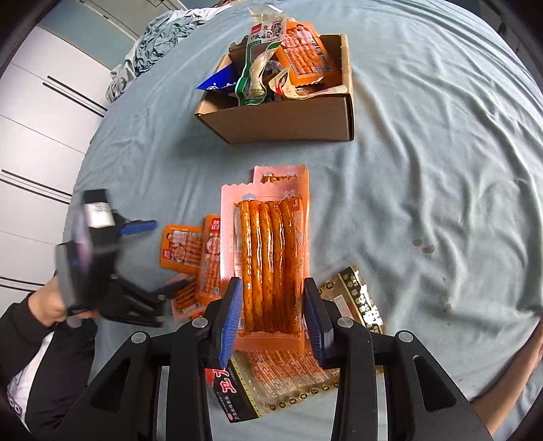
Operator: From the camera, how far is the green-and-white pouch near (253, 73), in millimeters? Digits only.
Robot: 190
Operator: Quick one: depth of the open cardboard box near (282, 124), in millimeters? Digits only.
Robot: 212
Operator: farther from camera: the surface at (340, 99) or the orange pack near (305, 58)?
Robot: orange pack near (305, 58)
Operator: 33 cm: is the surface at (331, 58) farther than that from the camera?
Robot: No
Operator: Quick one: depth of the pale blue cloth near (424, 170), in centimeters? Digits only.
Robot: 17.7
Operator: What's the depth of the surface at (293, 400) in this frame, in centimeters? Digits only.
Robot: 18.2
